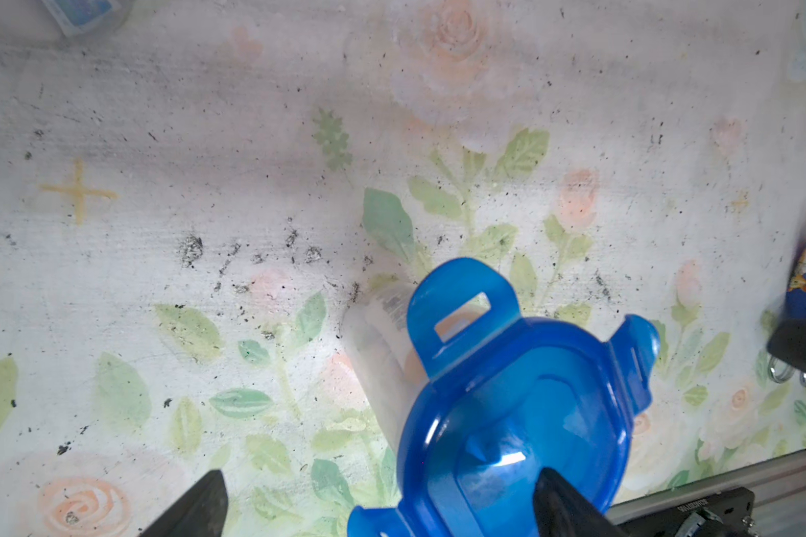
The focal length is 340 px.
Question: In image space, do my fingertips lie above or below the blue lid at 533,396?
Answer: below

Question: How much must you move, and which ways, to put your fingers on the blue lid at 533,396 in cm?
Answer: right by 5.0, up by 0.8, forward by 2.6

